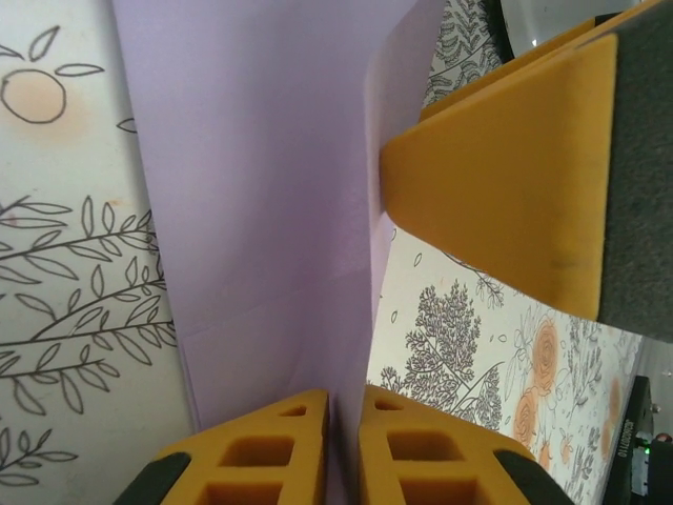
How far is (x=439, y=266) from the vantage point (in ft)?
0.471

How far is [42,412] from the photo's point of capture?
6.2 centimetres

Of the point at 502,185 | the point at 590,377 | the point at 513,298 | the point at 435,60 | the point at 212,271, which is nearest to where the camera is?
the point at 502,185

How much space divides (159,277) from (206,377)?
0.022 metres

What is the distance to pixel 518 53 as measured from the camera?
0.577 feet

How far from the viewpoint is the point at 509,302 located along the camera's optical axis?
0.614ft

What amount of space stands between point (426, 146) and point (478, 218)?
0.048ft

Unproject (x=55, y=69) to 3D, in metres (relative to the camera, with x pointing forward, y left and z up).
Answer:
(0.064, 0.043, 0.028)

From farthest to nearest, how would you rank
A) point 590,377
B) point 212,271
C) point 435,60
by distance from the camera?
point 590,377, point 435,60, point 212,271

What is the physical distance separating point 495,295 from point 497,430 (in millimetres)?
58

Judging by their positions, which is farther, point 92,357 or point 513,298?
point 513,298

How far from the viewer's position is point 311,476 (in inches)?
2.27

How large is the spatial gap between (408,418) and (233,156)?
0.060 meters

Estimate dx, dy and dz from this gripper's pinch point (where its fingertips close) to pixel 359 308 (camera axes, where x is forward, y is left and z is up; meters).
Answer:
(0.001, -0.004, 0.022)

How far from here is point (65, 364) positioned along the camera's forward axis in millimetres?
64

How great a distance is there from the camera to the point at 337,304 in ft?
0.313

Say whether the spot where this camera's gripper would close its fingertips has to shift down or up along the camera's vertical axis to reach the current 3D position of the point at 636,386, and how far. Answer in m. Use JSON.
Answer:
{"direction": "down", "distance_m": 0.096}

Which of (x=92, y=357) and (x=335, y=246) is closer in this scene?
(x=92, y=357)

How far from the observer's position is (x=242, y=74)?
0.082 meters

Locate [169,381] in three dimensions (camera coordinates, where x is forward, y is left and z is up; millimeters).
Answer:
(76, 30, -24)

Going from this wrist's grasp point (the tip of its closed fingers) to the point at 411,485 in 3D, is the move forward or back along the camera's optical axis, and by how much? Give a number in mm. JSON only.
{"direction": "back", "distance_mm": 35}

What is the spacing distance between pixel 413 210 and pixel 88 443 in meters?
0.067

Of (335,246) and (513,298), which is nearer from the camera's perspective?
(335,246)

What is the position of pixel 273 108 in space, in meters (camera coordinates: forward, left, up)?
(0.087, 0.012, 0.030)

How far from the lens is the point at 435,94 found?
5.69 inches

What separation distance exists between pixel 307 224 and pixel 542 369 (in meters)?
0.182

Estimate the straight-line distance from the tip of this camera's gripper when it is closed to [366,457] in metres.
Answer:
0.032
